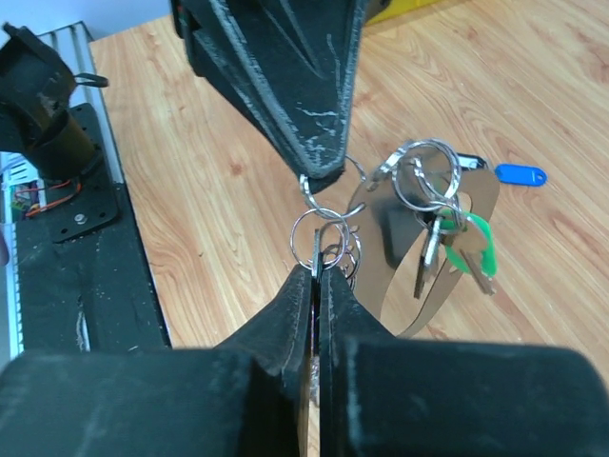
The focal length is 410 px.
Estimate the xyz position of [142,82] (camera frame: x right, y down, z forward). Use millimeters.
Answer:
(-215, -194, 545)

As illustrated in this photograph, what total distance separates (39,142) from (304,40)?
1.200 feet

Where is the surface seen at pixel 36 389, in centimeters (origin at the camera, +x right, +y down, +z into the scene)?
(-2.1, 1.3, 3.3)

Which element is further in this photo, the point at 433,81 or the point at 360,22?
the point at 433,81

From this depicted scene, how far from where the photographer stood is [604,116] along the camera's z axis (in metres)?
0.421

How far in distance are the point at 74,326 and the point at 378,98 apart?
0.391 m

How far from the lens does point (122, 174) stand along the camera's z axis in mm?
465

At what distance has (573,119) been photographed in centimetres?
42.4

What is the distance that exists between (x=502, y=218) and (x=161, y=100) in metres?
0.423

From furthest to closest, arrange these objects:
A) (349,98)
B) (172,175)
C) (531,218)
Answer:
1. (172,175)
2. (531,218)
3. (349,98)

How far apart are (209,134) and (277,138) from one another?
0.365m

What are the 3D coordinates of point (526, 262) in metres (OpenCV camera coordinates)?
(0.194, 0.029, 0.349)

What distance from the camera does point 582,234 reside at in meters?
0.356

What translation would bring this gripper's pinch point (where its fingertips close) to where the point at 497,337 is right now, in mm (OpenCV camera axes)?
(155, 70, 170)

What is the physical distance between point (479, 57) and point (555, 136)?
0.145 meters

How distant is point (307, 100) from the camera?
0.132m

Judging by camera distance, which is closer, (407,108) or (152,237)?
(152,237)

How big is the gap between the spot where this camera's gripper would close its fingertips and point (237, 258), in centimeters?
24.6

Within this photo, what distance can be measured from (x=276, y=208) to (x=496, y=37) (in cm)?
36.3

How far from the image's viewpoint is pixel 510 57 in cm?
48.4

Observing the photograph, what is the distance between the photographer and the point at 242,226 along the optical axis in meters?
0.406

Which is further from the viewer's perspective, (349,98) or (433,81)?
(433,81)

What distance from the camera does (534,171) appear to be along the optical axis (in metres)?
0.390

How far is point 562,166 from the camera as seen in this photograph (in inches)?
15.57

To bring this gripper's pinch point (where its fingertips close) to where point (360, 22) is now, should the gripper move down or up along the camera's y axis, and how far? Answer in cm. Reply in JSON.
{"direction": "up", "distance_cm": 8.9}

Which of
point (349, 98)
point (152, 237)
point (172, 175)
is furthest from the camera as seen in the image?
point (172, 175)

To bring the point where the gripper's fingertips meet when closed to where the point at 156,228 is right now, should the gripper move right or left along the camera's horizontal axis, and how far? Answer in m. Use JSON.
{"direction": "left", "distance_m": 0.148}
